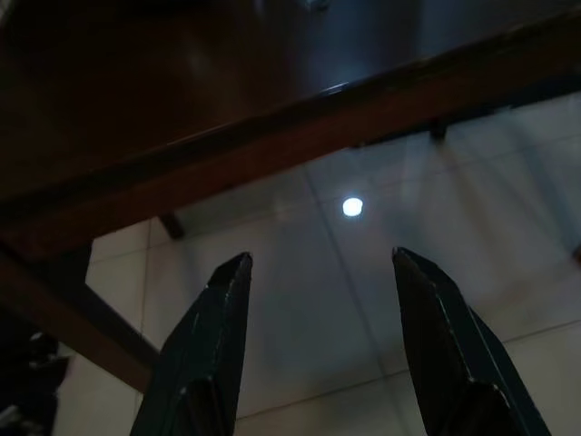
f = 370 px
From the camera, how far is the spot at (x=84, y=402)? 80.6 cm.
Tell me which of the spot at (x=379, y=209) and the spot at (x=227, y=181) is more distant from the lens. The spot at (x=379, y=209).
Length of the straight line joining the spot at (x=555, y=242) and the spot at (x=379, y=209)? 42.4 cm.
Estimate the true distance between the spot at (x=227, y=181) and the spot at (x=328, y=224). 75.6 cm.
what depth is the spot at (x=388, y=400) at 70.7 cm.
